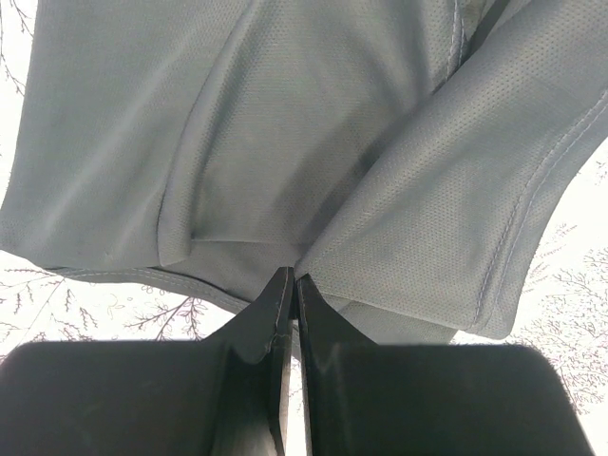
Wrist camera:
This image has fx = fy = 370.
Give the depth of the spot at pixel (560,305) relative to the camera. Around 7.6 inches
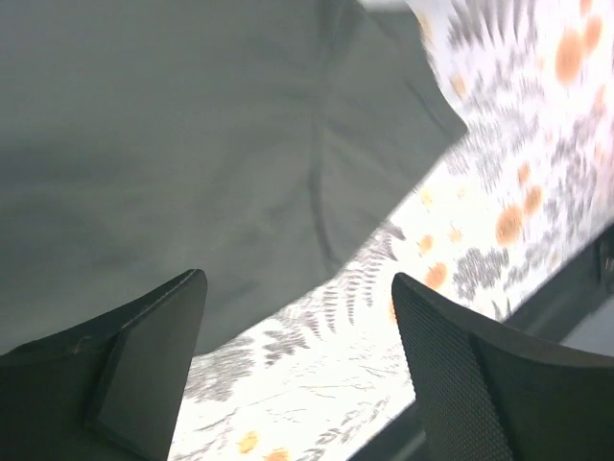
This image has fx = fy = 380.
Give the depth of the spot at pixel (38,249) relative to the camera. Around 7.8 inches
